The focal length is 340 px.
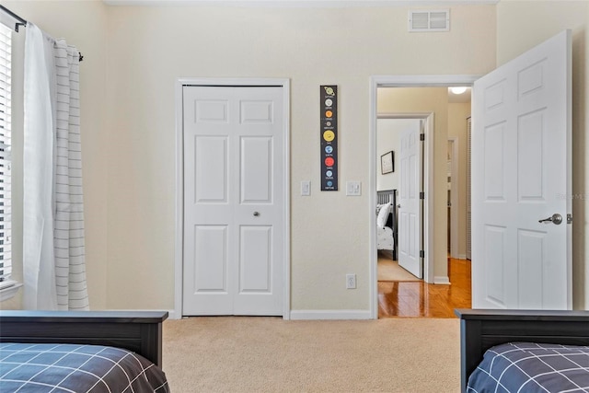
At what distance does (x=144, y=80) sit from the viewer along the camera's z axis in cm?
287

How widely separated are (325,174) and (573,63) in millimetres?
1746

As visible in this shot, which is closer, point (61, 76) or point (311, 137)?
point (61, 76)

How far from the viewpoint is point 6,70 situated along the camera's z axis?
1926mm

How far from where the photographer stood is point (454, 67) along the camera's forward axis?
284 cm

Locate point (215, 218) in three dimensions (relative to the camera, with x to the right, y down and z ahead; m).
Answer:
(-0.66, 0.19, 2.88)

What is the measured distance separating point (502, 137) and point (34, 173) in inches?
120

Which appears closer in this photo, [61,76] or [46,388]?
[46,388]

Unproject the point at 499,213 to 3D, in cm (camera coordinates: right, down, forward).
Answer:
(149, 13, 250)

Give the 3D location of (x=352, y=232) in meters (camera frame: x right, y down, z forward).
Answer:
(0.48, 0.30, 2.85)

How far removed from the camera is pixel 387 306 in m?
3.18

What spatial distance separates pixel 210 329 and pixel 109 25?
2605 mm

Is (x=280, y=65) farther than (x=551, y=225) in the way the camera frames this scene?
Yes

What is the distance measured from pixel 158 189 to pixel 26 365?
2.11m

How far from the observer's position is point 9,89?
194 cm

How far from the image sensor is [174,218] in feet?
9.41

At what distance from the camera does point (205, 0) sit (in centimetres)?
278

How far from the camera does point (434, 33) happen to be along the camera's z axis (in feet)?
9.29

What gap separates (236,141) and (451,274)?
3.44 meters

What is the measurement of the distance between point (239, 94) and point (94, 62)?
1.15m

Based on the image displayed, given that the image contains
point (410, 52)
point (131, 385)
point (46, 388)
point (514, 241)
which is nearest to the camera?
point (46, 388)

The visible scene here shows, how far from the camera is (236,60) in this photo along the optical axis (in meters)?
2.85

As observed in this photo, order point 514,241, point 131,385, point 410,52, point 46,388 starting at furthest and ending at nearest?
point 410,52 → point 514,241 → point 131,385 → point 46,388
